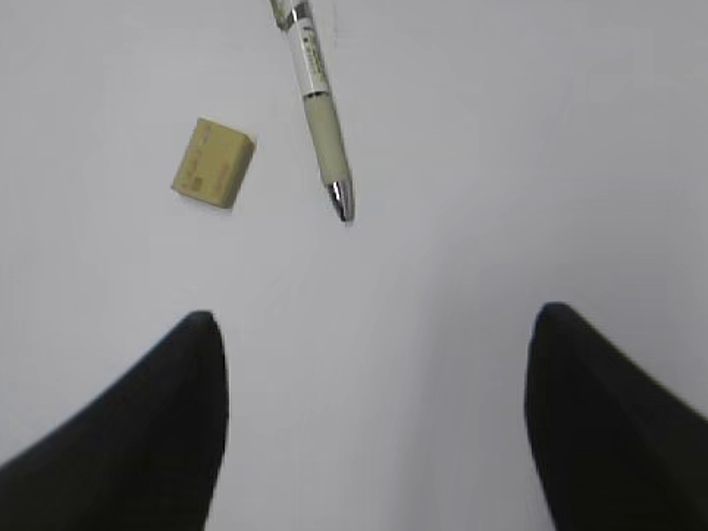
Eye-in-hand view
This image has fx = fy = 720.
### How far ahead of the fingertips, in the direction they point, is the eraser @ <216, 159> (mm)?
174 millimeters

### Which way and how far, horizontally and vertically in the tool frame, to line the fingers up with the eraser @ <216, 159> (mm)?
62 millimeters to the left / 27 millimeters down

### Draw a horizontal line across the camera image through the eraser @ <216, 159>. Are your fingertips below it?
yes

